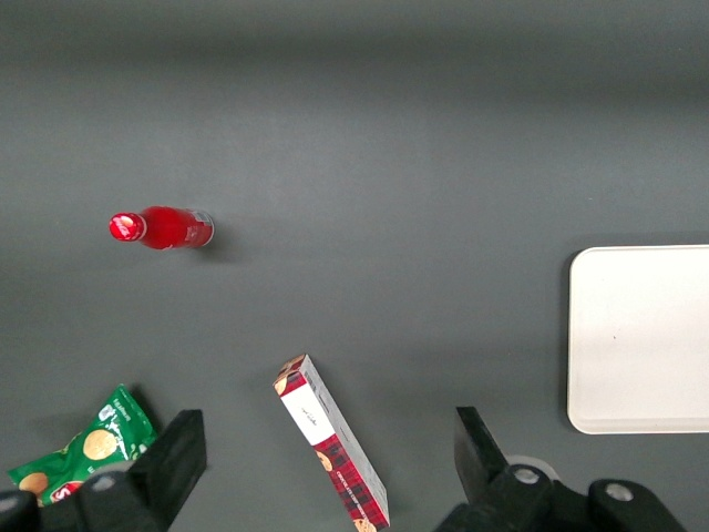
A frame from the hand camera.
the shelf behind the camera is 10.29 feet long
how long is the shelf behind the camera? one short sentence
the shelf behind the camera is 10.29 feet long.
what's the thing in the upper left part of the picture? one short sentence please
it's a small red bottle lying on its side.
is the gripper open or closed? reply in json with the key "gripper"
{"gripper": "open"}
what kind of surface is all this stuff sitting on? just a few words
a plain dark grey surface
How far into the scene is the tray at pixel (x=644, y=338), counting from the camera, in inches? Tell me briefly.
The tray at pixel (x=644, y=338) sits about 23.5 inches away.
